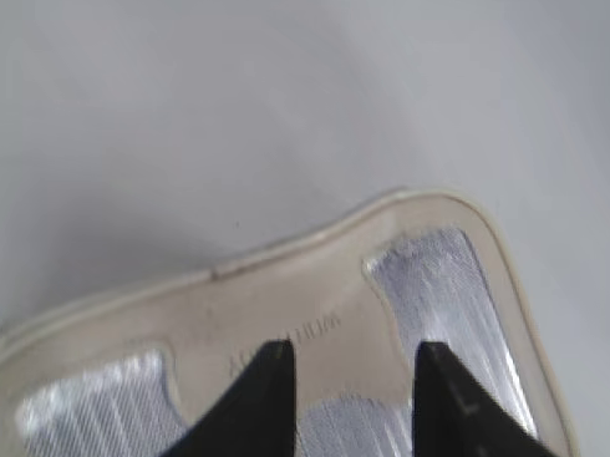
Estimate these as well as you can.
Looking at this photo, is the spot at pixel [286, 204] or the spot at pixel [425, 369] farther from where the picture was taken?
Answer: spot at pixel [286, 204]
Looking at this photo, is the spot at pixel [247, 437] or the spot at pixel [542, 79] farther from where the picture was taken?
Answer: spot at pixel [542, 79]
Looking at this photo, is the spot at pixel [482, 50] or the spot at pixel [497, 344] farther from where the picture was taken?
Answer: spot at pixel [482, 50]
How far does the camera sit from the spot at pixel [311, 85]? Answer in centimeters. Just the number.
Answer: 40.2
